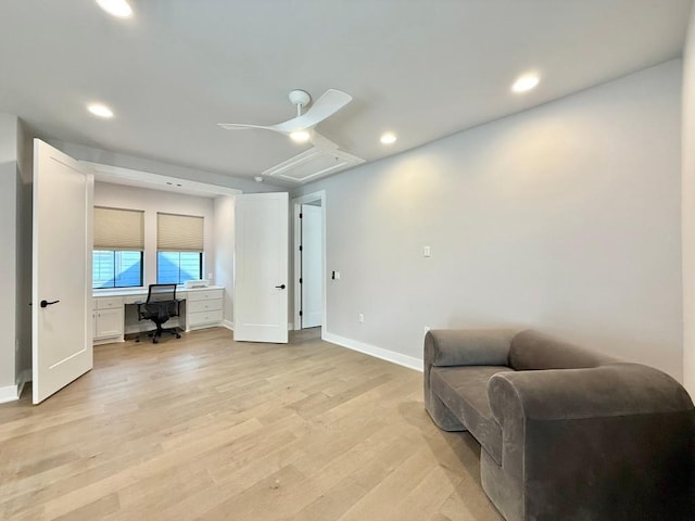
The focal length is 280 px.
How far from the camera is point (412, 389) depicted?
272 cm

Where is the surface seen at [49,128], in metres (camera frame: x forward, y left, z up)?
(2.84, 3.04, 1.35)

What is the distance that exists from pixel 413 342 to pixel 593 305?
1.74m

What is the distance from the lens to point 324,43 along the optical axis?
1688 millimetres

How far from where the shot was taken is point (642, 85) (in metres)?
1.95

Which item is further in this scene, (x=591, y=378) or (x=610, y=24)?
(x=610, y=24)

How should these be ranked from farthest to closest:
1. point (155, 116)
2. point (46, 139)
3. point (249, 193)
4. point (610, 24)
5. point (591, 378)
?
1. point (249, 193)
2. point (46, 139)
3. point (155, 116)
4. point (610, 24)
5. point (591, 378)

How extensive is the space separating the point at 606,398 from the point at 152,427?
280 cm

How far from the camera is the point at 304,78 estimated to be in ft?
6.57

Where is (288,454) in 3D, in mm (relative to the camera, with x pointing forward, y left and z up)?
(1807, 385, -1261)

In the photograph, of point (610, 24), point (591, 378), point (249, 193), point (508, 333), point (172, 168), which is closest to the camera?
point (591, 378)

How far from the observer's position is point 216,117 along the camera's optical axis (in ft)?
8.44

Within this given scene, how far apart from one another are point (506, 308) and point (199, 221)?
5627mm

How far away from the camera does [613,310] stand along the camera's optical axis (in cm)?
204

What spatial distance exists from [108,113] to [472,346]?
3713 millimetres

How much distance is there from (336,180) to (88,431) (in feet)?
12.4

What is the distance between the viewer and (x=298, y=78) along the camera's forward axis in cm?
200

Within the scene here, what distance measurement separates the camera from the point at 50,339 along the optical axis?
2.60m

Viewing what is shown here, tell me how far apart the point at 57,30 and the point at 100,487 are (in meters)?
2.60

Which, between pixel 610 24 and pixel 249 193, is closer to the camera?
pixel 610 24

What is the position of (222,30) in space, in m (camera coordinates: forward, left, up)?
(1.59, 0.72, 1.32)

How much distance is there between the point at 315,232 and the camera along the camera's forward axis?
5.34 metres

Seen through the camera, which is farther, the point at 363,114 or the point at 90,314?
the point at 90,314
